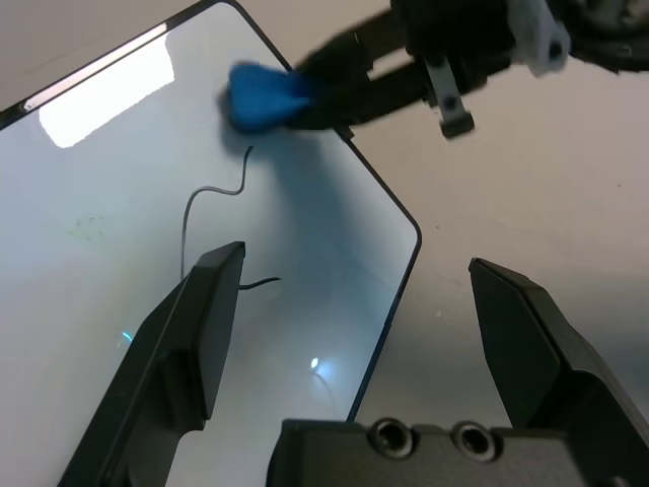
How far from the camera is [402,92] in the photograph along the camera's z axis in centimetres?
19.9

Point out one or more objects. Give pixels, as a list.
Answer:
- whiteboard (305, 304)
